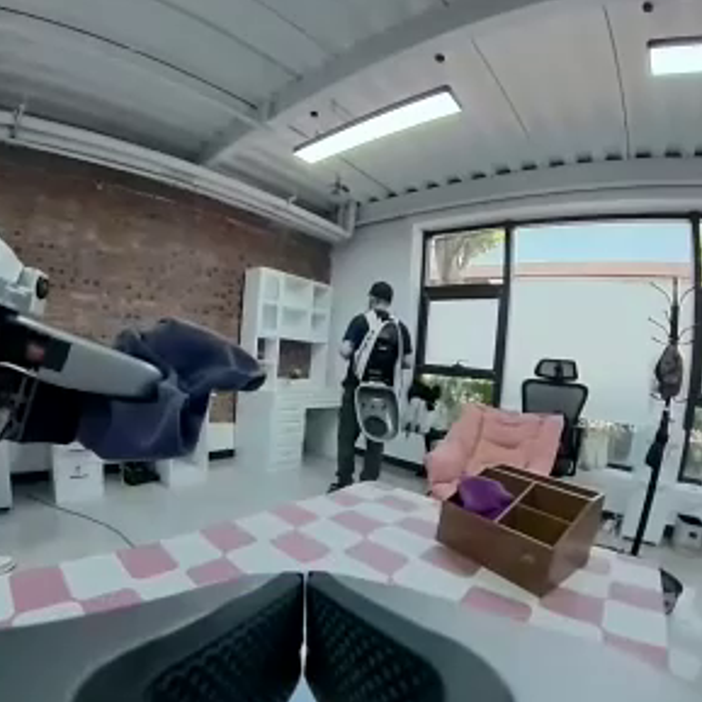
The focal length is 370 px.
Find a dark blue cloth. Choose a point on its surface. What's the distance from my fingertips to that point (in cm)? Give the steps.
Where the fingertips would meet: at (289, 567), depth ≈ 10.7 cm
Dark blue cloth: at (161, 426), depth ≈ 22.1 cm
Ahead = object depth - fingertip depth = 22.1 - 10.7 = 11.4 cm
Right of the fingertips ≈ -8.8 cm
Down from the fingertips ≈ -3.3 cm
Total distance = √(ahead² + right² + down²) = √(11.4² + (-8.8)² + (-3.3)²) = 14.8 cm
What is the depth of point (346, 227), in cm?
394.0
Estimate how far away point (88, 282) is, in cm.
256.5
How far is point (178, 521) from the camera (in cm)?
215.0
